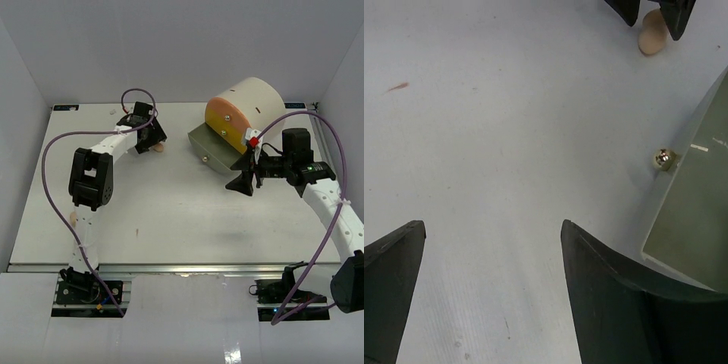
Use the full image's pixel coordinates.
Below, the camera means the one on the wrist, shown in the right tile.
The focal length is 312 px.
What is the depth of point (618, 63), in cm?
41.7
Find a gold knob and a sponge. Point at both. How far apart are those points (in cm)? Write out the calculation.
Gold knob: at (661, 158), depth ≈ 30.6 cm
Sponge: at (653, 37), depth ≈ 39.2 cm
Difference in the image plane ≈ 16.8 cm
Depth difference = 39.2 - 30.6 = 8.6 cm
Total distance = sqrt(difference in the image plane^2 + depth difference^2) = sqrt(16.8^2 + 8.6^2) = 18.9 cm
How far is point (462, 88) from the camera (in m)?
0.426
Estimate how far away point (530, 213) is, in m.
0.365
